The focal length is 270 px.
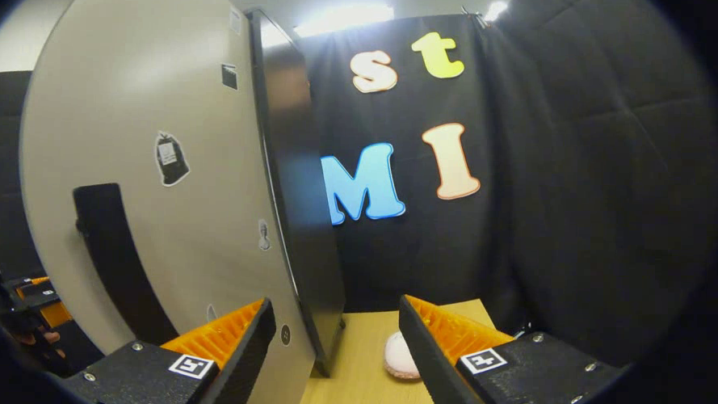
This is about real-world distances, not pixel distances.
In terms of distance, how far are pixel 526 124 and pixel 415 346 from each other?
0.943m

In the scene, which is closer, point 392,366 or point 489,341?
point 489,341

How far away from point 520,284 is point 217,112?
3.448 ft

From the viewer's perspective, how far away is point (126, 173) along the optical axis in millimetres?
126

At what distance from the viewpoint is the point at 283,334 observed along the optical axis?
0.336 meters

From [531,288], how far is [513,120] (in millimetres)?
694

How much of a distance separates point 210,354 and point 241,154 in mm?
293

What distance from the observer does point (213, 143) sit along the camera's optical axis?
247 mm

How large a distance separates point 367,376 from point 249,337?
57.5 centimetres

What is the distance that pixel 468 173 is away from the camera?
2.844ft

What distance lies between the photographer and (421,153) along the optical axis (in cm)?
91.1

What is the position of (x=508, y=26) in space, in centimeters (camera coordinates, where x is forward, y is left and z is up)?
(68.5, -64.3, 78.1)

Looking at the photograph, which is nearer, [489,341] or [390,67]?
[489,341]

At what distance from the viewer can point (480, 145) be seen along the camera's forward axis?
2.838 feet

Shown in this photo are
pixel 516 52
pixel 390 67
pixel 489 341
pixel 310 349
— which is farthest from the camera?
pixel 390 67

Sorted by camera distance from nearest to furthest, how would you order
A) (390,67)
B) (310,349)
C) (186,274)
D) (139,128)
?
(139,128) → (186,274) → (310,349) → (390,67)

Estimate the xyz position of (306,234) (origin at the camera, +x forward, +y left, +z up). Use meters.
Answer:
(0.480, 0.098, -0.071)

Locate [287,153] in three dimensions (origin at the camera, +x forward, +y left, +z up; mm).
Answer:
(441, 126, 96)

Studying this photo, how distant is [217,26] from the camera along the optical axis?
24.6 cm

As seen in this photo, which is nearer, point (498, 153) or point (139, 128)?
point (139, 128)

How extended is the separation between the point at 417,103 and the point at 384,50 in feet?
1.169

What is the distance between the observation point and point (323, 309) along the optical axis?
0.505 metres

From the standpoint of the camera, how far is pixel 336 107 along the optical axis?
3.250ft
